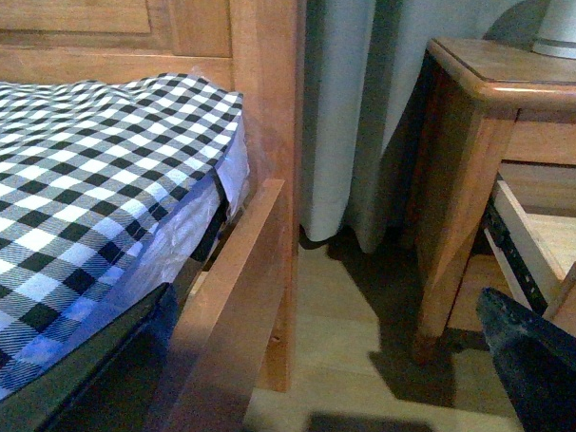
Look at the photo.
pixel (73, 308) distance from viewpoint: 6.0 in
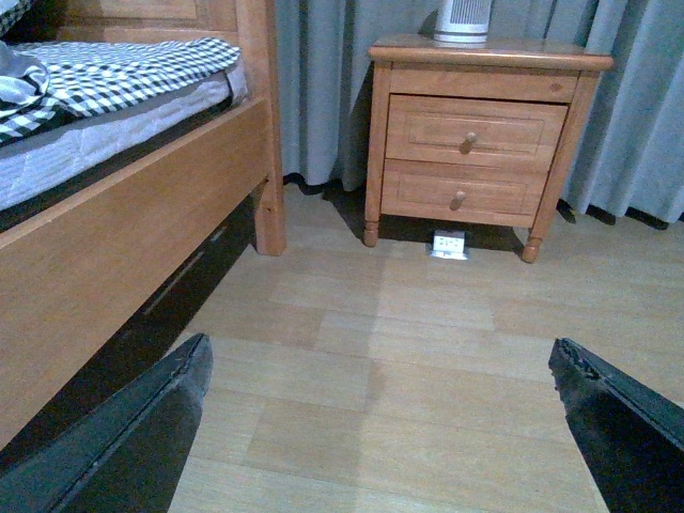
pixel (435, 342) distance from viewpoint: 33.6 in
